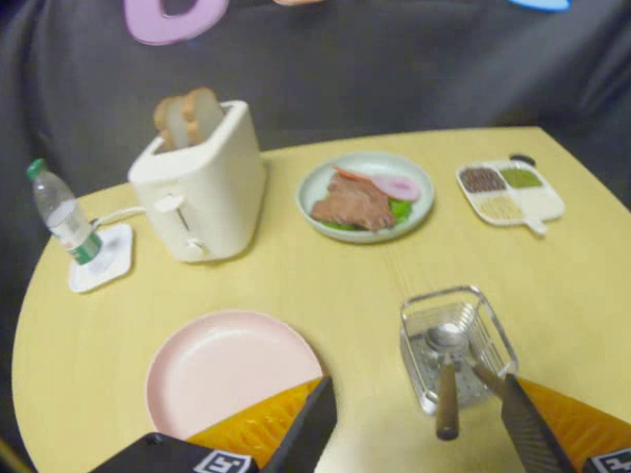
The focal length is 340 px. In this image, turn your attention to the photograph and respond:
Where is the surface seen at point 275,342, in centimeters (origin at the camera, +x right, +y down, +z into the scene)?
(-4.9, 12.9, 35.9)

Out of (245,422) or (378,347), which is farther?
(378,347)

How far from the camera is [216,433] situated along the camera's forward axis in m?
0.095

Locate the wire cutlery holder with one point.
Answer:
(454, 344)

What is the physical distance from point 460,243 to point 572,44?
0.636 meters

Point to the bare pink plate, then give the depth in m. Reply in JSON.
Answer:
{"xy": [228, 372], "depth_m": 0.344}

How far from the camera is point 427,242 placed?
0.453m

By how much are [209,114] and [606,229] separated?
649mm

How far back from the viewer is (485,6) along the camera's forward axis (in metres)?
0.492

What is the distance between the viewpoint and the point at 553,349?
0.960ft

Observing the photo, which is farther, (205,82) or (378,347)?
(205,82)

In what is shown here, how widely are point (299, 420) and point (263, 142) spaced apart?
29.85 inches

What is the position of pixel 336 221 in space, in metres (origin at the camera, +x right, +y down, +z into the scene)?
(0.028, -0.023, 0.465)

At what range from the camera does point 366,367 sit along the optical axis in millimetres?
333

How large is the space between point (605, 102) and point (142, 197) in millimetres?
1003

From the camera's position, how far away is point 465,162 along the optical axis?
596mm

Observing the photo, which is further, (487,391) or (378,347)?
(378,347)

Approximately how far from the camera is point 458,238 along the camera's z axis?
45.0cm

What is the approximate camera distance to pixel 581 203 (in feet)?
1.520
